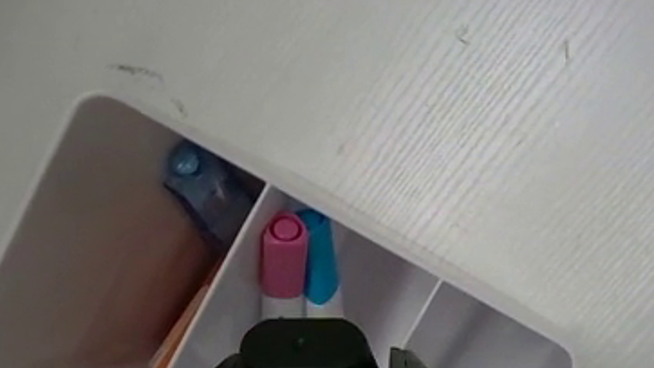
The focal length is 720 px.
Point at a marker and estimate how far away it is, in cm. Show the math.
Location: (284, 237)
Endpoints: (261, 266), (306, 266)
Apparent span = 306 - 261 = 45 px
True span ≈ 1.3 cm
Distance from the camera = focal length * true span / apparent span = 720 * 1.3 / 45 = 20.8 cm
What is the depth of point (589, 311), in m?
0.279
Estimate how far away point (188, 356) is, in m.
0.204
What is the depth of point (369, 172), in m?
0.299
